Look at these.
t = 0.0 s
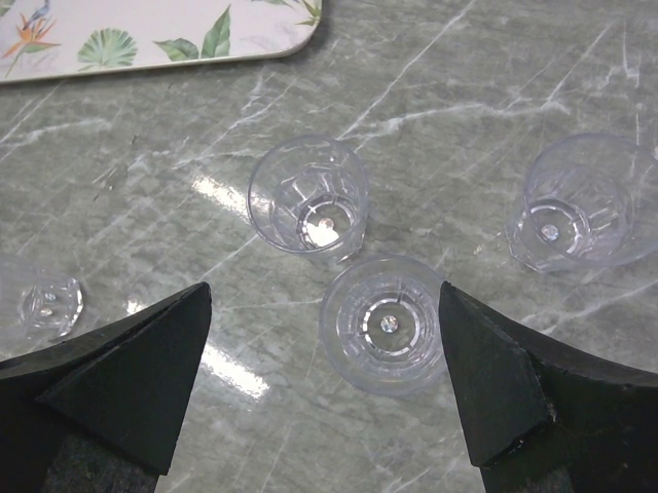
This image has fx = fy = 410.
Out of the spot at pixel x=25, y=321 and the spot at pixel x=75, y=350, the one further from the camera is the spot at pixel x=25, y=321.
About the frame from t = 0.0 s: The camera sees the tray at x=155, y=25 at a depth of 43.0 cm.
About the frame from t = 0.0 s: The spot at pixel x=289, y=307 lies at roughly 34.5 cm from the camera.
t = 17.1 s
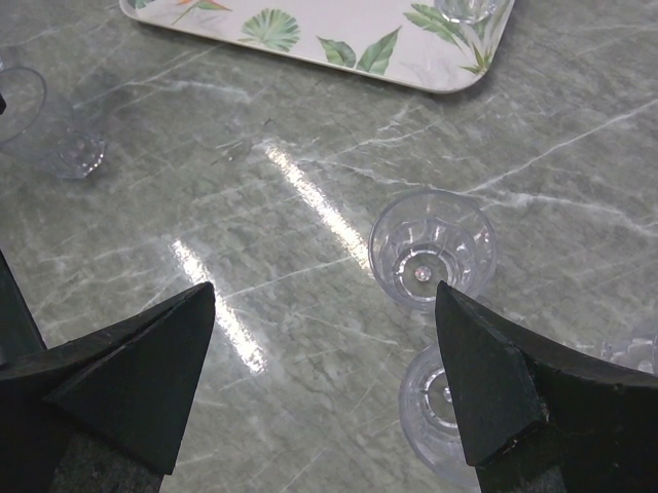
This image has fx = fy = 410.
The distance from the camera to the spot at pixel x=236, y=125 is 42.7 cm.
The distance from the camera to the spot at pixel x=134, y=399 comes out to 9.1 cm.
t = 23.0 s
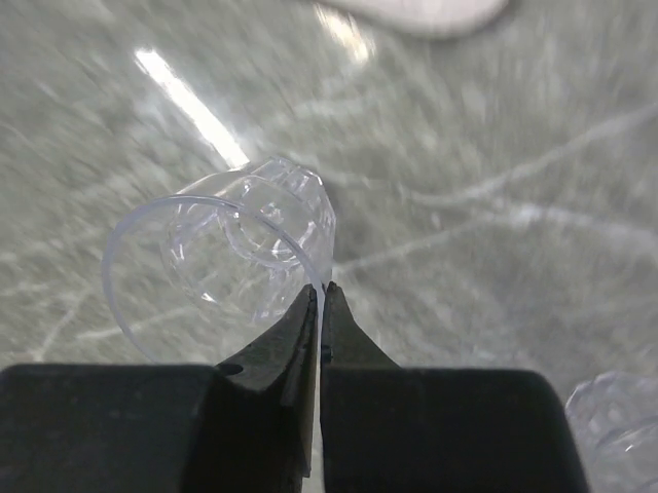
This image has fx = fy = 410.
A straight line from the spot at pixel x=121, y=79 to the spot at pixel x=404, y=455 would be 30.2 cm long.
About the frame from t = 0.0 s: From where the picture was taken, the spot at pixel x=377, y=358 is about 32.2 cm away.
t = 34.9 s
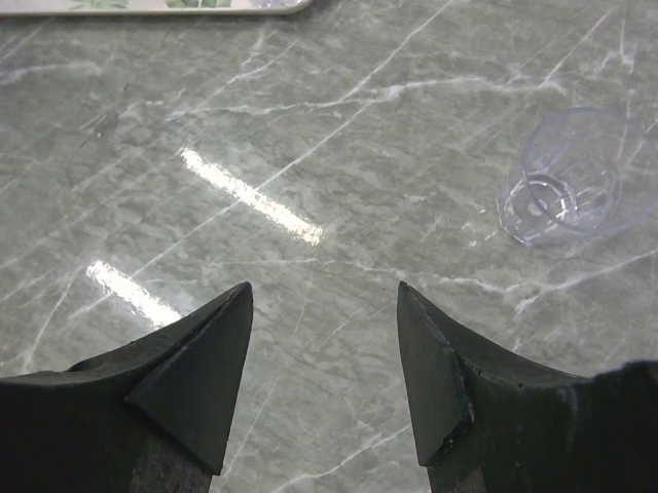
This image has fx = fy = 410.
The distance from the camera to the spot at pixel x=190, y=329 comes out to 9.8 cm.
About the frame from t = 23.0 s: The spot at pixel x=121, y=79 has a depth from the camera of 26.3 cm.
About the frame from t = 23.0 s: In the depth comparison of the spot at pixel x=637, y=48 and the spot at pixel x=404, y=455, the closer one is the spot at pixel x=404, y=455.
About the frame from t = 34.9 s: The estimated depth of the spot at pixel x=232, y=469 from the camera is 31.7 cm.
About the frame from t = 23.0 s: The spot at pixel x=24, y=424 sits 3.1 cm from the camera.
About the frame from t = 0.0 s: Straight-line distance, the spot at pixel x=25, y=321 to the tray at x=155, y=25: 33.0 cm.
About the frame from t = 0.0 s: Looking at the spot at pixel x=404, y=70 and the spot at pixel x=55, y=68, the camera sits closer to the spot at pixel x=404, y=70.
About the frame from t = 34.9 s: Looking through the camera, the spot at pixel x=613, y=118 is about 34.4 cm away.
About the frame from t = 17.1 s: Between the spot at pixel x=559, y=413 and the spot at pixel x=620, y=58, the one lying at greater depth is the spot at pixel x=620, y=58.
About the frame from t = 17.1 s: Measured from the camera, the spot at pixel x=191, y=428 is 34.5 cm away.
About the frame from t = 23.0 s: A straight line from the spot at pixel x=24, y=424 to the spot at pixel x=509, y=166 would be 26.0 cm long.
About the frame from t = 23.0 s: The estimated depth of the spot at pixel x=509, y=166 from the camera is 24.7 cm.
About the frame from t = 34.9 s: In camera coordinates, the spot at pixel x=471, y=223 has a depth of 33.8 cm.
